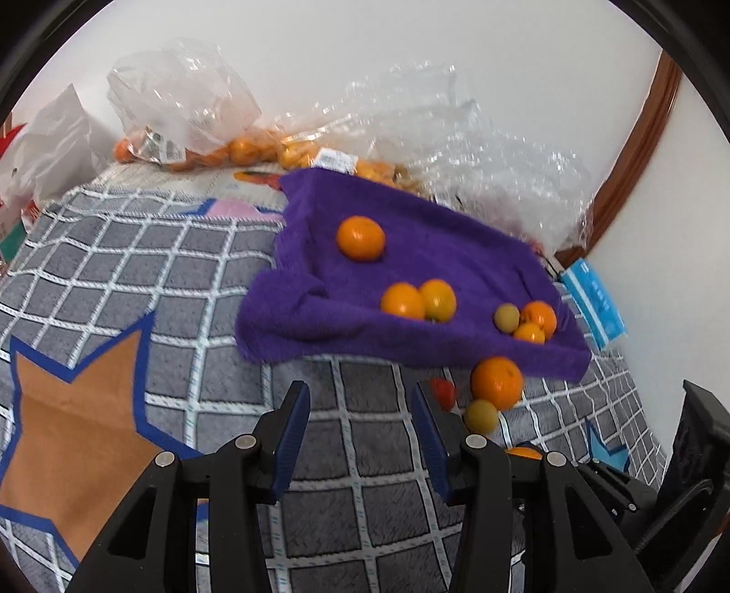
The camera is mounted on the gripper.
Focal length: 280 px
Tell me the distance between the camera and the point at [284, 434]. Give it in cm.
7.9 cm
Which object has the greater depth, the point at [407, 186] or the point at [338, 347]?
the point at [407, 186]
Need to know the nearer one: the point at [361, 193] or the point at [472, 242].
the point at [361, 193]
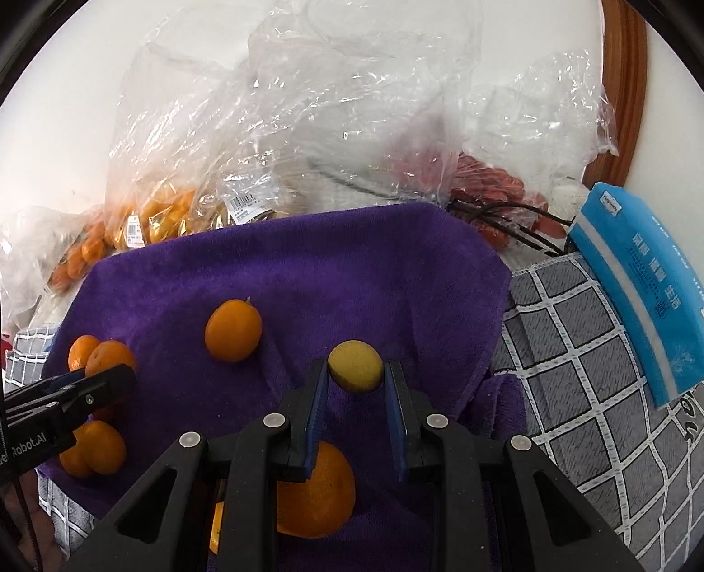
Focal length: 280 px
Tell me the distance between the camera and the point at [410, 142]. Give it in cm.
16.2 cm
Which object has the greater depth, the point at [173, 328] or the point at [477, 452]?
the point at [173, 328]
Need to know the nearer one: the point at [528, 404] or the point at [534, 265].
the point at [528, 404]
